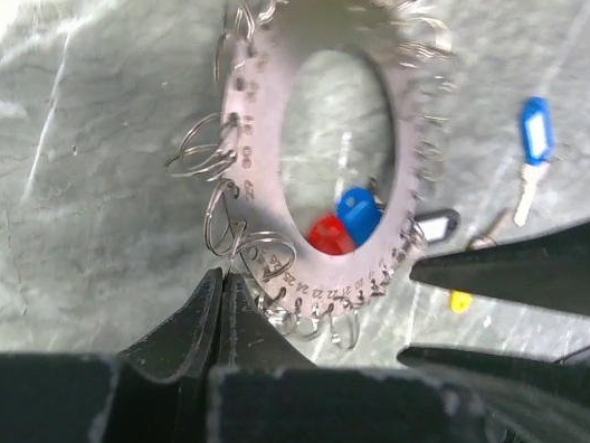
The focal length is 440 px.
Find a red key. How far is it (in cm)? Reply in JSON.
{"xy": [329, 236], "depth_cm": 21.5}
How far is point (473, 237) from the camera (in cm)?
29.0
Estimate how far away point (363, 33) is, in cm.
19.0
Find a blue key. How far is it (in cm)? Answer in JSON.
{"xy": [359, 211], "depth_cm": 22.1}
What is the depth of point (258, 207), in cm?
18.4
